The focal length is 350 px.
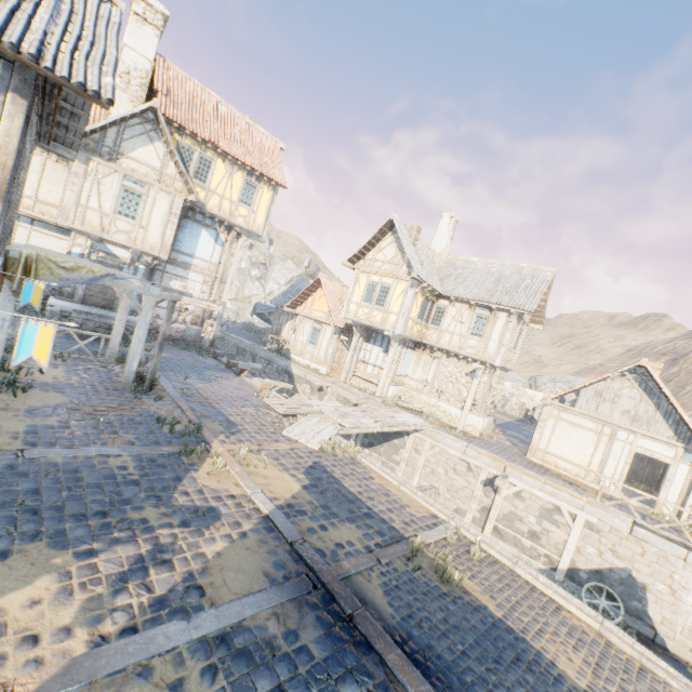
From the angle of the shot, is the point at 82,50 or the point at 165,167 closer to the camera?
the point at 82,50

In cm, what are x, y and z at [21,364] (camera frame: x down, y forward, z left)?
(46, 848, 797)

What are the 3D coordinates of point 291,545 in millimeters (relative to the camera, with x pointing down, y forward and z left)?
(3185, 5523, 872)

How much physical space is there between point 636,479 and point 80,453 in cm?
2513

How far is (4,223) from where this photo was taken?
5637mm

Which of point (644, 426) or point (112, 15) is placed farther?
point (644, 426)

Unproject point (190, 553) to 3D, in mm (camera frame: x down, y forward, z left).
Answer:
(2859, 4777, 2142)

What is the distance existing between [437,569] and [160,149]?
18.5m

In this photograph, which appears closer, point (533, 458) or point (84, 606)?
point (84, 606)

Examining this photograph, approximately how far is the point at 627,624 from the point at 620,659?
9558 millimetres

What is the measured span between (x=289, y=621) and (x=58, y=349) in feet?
38.6

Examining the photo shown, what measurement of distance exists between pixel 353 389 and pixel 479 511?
8.70 meters

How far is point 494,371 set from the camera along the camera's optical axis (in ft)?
62.1

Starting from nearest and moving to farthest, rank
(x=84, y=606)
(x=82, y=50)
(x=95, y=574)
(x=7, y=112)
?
(x=84, y=606)
(x=95, y=574)
(x=7, y=112)
(x=82, y=50)

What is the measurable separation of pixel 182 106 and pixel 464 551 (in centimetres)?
2047

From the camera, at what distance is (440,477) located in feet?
53.1

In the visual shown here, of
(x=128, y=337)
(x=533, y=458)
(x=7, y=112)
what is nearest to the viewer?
(x=7, y=112)

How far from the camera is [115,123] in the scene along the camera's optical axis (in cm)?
1415

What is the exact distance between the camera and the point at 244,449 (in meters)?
8.30

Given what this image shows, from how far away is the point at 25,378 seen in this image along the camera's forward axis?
27.8 feet

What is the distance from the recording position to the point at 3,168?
208 inches

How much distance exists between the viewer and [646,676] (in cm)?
521

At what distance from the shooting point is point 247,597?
435 cm
